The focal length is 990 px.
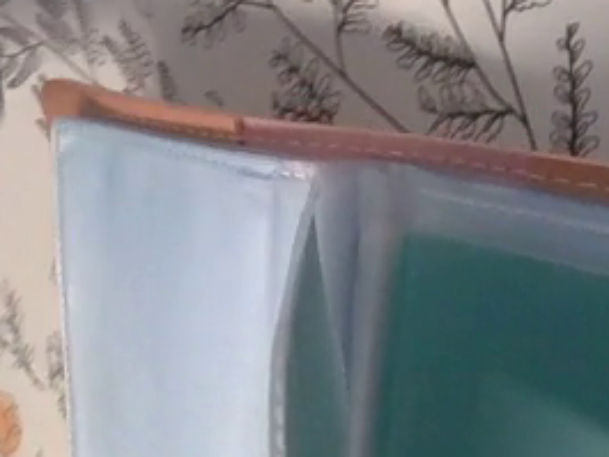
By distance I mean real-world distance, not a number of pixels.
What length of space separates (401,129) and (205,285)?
39 mm

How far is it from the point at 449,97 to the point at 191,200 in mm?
42

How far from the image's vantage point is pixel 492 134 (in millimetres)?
142

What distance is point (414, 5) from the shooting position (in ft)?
0.499

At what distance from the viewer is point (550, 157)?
131 millimetres

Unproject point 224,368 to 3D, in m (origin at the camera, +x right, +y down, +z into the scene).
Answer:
(-0.013, 0.022, 0.151)

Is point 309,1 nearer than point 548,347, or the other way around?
point 548,347

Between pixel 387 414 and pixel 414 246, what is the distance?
0.023m

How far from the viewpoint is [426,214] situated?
129mm

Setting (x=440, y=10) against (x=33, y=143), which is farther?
(x=33, y=143)

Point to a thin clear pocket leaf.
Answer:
(304, 414)

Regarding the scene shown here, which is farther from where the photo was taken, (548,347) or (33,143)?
(33,143)

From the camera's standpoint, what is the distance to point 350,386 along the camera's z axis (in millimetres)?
136

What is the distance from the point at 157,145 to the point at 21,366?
0.106 metres

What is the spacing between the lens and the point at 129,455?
171 mm

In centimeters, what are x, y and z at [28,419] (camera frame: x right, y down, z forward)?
(-6.8, 4.7, 23.8)

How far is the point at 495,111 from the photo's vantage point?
142 mm

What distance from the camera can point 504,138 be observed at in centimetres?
14.1
